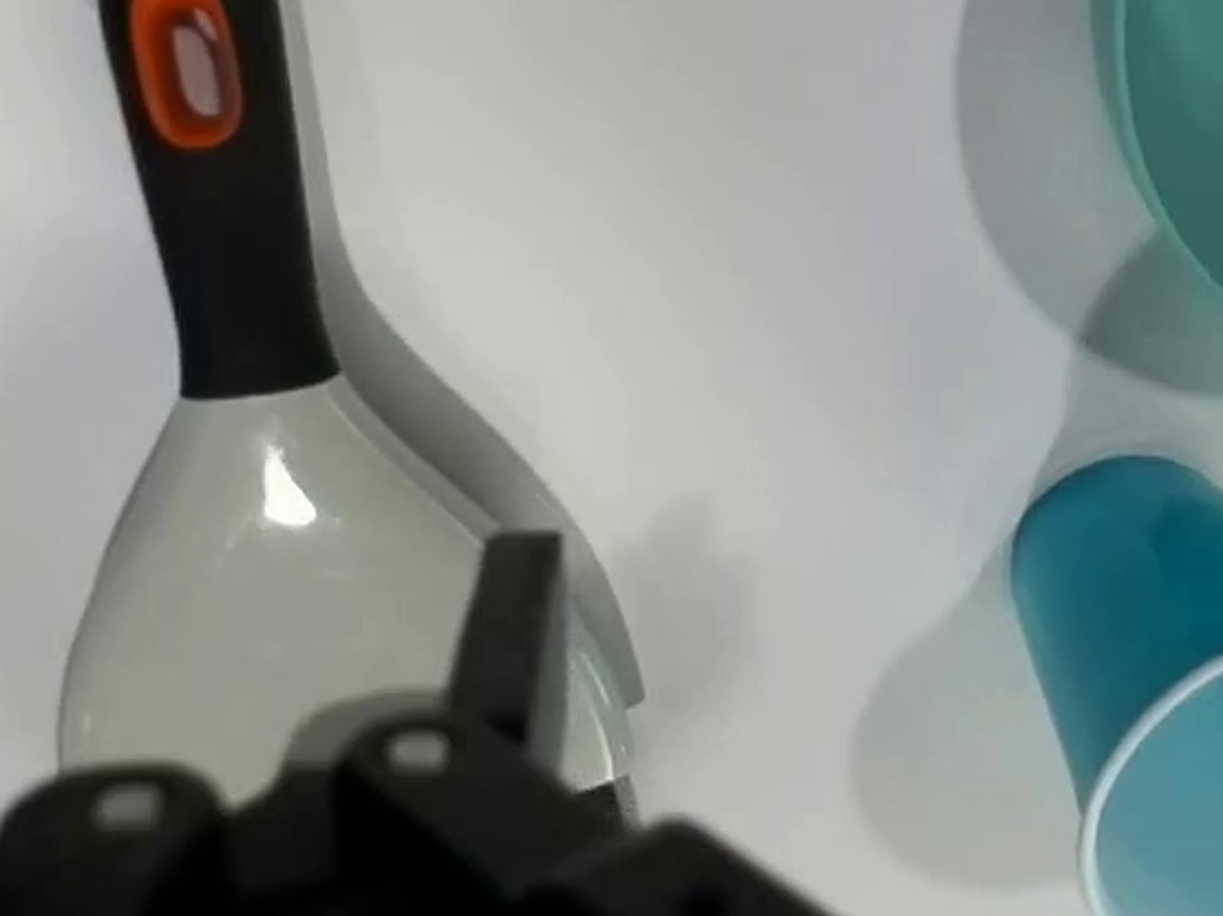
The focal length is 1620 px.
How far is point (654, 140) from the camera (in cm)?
38.8
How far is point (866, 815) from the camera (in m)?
0.472
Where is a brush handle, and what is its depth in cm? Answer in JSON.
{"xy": [195, 23], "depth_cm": 34.1}
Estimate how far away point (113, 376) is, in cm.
39.5
